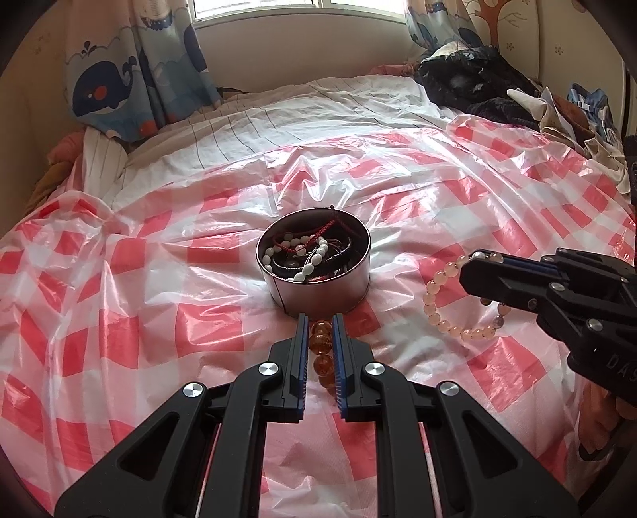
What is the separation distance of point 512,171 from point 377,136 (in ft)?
0.898

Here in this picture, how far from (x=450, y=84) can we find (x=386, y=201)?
0.669m

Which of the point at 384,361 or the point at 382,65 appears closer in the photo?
the point at 384,361

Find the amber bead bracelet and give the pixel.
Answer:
[321,342]

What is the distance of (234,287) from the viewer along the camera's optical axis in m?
0.224

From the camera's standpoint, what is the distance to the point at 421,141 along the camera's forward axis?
41.1 cm

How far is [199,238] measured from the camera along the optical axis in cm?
26.4

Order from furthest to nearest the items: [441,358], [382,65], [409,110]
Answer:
[382,65], [409,110], [441,358]

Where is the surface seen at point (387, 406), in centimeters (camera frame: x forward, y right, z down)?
(6.1, 2.1, 4.3)

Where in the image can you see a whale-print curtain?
[131,71]

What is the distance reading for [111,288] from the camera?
194 mm

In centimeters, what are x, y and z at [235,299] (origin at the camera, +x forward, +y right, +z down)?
(21.4, -7.3, 3.6)

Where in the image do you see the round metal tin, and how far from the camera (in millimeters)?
(314, 264), 198 millimeters

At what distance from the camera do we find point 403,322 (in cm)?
18.5

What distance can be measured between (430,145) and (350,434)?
1.521 feet

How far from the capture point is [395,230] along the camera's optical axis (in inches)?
9.99

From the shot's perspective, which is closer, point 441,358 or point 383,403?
point 383,403

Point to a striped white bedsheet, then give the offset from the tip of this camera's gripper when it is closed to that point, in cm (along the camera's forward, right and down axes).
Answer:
[318,116], offset (48.0, 0.6, -44.0)

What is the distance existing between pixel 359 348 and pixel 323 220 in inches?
6.52

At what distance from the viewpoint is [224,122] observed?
0.603 metres

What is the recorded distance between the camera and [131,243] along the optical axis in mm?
232
